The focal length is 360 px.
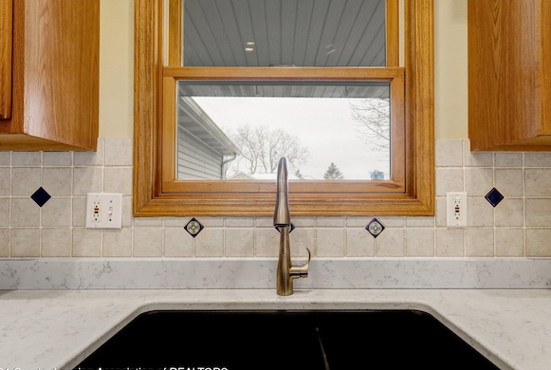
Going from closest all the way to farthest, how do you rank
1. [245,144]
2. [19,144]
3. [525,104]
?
[525,104] → [19,144] → [245,144]

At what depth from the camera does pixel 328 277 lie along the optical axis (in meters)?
1.20

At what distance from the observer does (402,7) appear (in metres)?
1.30

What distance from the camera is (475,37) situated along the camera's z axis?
118 centimetres

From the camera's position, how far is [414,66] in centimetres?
124

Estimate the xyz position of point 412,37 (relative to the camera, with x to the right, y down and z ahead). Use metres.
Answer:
(0.48, -0.52, 1.26)

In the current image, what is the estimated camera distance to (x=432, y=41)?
4.00ft

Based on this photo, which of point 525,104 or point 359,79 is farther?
point 359,79

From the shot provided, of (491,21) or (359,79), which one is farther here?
(359,79)

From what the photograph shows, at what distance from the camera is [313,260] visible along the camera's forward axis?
1203mm

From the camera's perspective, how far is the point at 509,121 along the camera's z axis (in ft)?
3.32

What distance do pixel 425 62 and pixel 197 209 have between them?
923mm

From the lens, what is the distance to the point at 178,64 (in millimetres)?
1392

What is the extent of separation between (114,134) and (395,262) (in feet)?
3.44

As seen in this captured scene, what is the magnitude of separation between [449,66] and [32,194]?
1.49m

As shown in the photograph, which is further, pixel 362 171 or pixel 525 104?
pixel 362 171

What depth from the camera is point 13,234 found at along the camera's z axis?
1.25 meters

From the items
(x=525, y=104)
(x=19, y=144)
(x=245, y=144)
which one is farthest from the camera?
(x=245, y=144)

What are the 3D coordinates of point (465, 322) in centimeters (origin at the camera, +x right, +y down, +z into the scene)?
(47, 34, 88)

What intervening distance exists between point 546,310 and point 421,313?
32 cm

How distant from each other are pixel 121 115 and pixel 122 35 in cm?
28

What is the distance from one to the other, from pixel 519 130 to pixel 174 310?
110 cm

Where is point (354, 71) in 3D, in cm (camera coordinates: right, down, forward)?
(28, -41, 130)
